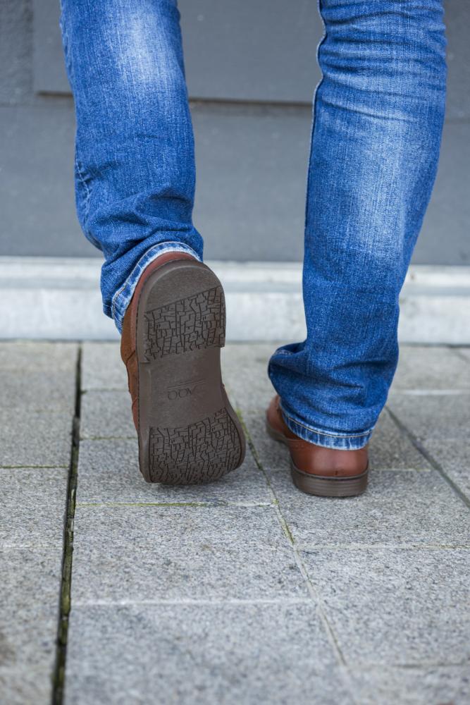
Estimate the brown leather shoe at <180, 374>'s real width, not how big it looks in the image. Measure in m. About 0.09 meters
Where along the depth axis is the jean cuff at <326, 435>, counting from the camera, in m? About 1.42 meters
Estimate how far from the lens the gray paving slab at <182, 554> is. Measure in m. About 1.27 meters
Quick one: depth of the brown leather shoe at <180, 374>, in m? About 1.30 meters
